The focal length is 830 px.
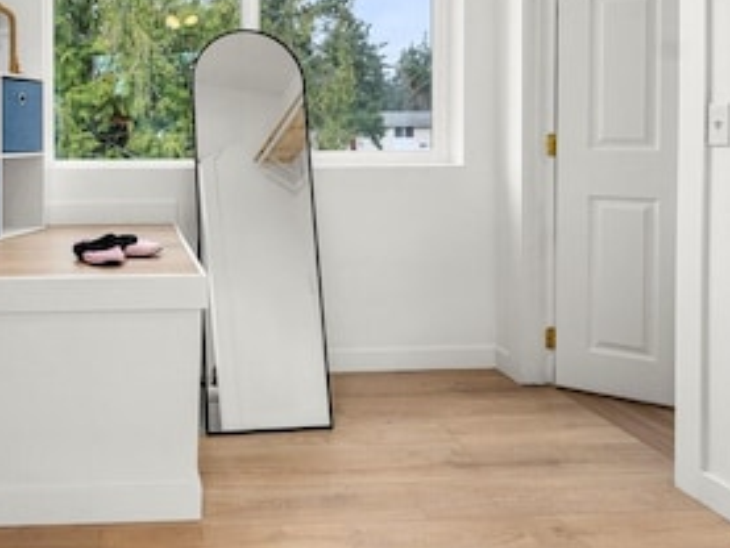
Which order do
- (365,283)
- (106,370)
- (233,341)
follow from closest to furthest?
(106,370)
(233,341)
(365,283)

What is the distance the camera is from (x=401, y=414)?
3.22m

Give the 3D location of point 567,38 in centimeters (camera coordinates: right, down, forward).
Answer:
(79, -96, 349)

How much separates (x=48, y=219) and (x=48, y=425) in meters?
1.34

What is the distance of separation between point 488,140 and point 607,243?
2.04 ft

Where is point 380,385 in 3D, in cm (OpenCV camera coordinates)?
(4, 44, 355)

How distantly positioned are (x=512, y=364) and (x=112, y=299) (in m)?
2.06

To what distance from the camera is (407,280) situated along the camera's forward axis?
3715 millimetres

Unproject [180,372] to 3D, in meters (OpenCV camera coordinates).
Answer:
(-0.50, 0.27, 2.22)

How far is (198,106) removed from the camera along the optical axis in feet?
10.4

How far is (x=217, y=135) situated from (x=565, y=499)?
1696mm

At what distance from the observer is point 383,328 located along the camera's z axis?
372cm

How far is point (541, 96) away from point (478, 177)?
433mm

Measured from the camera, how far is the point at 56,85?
3267 millimetres

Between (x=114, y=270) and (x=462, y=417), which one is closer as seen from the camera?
(x=114, y=270)

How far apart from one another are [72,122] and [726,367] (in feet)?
8.04

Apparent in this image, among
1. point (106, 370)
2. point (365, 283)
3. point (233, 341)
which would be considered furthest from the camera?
point (365, 283)

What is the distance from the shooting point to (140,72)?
11.0ft

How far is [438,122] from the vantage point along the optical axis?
12.4 ft

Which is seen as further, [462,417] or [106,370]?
[462,417]

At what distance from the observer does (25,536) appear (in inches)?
82.6

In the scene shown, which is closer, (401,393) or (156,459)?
(156,459)

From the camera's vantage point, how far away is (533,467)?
2839 mm
